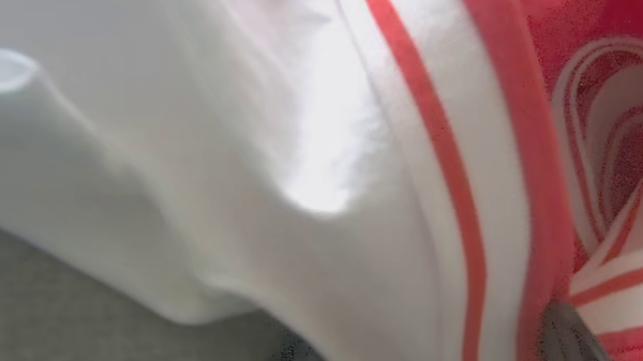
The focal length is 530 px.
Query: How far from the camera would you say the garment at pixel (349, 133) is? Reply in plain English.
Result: Somewhere near 80 mm.
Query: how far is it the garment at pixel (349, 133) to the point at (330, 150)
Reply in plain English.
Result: Roughly 4 mm in a straight line.
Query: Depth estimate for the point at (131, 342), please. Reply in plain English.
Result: The point at (131, 342) sits about 86 mm away.
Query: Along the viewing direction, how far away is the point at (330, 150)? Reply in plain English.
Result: 79 mm.
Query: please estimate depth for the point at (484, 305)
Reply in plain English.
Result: Roughly 82 mm.
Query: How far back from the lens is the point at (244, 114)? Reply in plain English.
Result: Around 81 mm.
